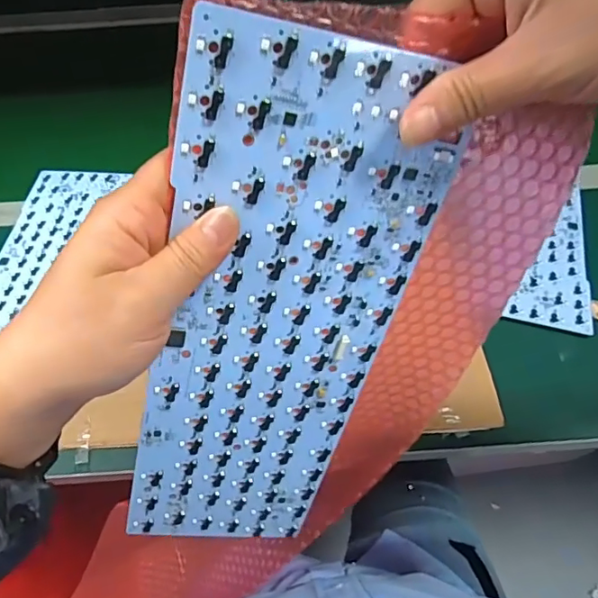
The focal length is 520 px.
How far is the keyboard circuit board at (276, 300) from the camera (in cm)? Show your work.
Edge pixels: (329, 25), (269, 536)
Physical size: about 27.1 cm
Size in the image = sqrt((329 - 269)^2 + (536 - 25)^2) = 515 px
Distance = focal length * physical size / size in the image = 520 * 27.1 / 515 = 27.4 cm
